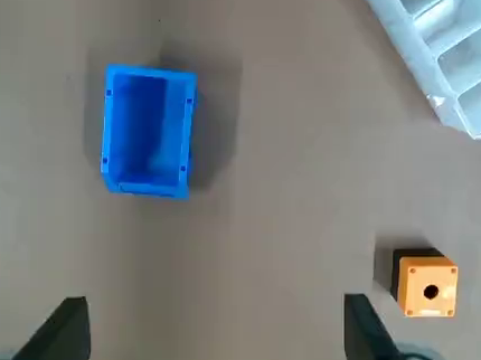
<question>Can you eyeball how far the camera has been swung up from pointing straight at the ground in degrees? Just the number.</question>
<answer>14</answer>
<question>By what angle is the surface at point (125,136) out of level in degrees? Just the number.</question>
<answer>80</answer>
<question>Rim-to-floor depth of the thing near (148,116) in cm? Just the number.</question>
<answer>8</answer>
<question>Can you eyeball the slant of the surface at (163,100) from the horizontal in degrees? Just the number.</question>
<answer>1</answer>
